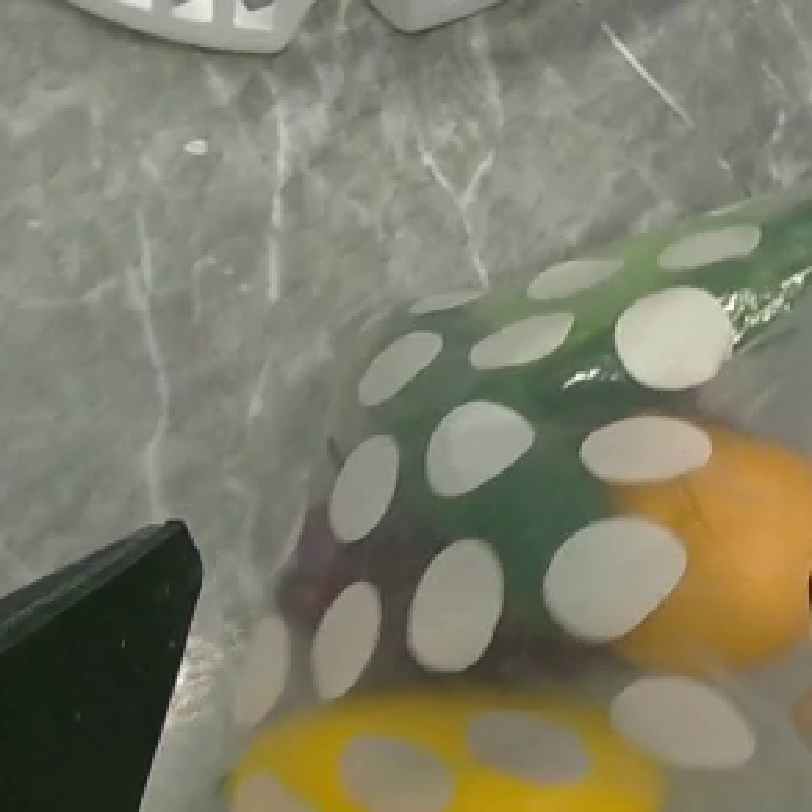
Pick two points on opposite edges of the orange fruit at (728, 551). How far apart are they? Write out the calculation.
Actual size ≈ 5.3 cm
Endpoints: (724, 430), (733, 665)
Apparent size = √((733 - 724)² + (665 - 430)²) = 235 px
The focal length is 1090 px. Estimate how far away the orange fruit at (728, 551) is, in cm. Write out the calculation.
Distance = focal length × actual size / apparent size = 1090 × 5.3 / 235 = 24.6 cm
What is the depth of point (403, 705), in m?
0.269
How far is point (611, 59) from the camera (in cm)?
46.4
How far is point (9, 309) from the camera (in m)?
0.362
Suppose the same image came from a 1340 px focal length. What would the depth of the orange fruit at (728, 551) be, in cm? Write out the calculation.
Distance = focal length × actual size / apparent size = 1340 × 5.3 / 235 = 30.2 cm
